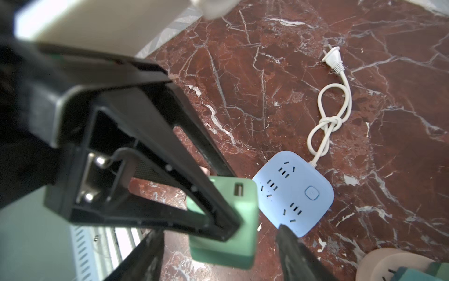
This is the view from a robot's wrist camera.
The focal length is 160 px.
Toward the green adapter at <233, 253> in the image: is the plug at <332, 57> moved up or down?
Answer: down
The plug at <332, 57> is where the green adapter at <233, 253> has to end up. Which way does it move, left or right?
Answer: right
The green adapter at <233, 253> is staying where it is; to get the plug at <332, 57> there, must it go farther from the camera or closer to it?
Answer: closer
